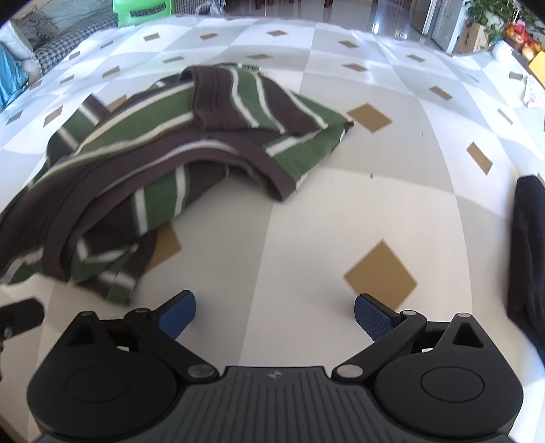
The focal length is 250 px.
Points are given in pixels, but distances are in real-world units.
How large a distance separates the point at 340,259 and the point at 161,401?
0.143 meters

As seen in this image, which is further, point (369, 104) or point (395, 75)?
point (395, 75)

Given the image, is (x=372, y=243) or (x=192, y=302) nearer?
(x=192, y=302)

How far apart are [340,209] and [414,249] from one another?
0.064m

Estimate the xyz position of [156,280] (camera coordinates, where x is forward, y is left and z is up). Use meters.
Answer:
(0.158, 0.080, -0.030)

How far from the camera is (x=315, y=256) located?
16.8 centimetres

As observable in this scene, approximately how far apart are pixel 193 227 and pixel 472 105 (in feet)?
1.645

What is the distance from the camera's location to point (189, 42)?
1.454ft

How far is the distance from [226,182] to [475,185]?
0.258 m

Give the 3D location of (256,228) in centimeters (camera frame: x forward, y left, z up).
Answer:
(17.8, 1.2, 0.6)

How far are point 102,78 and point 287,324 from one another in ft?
1.937

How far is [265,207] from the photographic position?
0.611 ft

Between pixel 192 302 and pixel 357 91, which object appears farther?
pixel 357 91

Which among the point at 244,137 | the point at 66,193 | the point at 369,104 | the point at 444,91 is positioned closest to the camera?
the point at 66,193

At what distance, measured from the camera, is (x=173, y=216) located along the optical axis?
0.170 m

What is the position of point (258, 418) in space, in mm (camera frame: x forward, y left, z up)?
(41, 3, -36)

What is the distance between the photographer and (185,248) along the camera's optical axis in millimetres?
170

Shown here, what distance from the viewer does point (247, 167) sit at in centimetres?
16.4

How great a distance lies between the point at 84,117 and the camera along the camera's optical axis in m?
0.151

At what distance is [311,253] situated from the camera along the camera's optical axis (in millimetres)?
169

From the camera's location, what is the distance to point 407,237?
0.173 metres

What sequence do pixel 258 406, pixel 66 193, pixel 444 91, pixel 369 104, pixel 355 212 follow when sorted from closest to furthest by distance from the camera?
pixel 258 406 < pixel 66 193 < pixel 355 212 < pixel 369 104 < pixel 444 91

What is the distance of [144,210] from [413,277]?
186 millimetres
